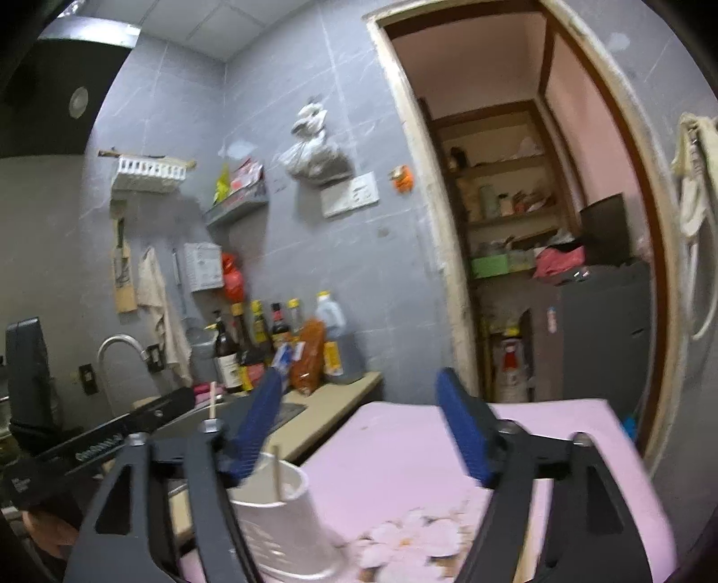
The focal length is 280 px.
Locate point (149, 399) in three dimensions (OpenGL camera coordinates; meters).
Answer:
(-0.592, -0.286, -0.587)

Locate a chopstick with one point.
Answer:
(277, 471)

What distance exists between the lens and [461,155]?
5.534ft

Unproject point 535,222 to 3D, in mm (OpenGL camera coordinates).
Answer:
(1227, 529, -1552)

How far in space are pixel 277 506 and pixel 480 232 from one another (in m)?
1.941

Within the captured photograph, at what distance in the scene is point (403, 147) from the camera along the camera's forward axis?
2.144 feet

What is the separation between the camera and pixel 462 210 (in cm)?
175.2

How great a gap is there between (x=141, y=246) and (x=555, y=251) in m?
2.002

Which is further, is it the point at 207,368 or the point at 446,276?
the point at 207,368

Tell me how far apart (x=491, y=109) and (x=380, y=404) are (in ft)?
6.725

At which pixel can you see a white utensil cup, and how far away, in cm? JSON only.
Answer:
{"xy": [287, 520], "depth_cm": 14.4}

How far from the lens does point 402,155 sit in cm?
65.8

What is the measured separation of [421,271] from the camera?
68.4 centimetres

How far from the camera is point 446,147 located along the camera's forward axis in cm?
176.9

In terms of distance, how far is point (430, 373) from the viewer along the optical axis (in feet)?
2.312

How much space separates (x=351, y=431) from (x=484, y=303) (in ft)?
5.371

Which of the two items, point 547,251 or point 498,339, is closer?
point 547,251

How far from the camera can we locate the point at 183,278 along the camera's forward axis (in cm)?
78.9

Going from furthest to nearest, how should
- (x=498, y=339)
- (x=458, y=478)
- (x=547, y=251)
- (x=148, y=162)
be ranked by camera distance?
(x=498, y=339) → (x=547, y=251) → (x=148, y=162) → (x=458, y=478)
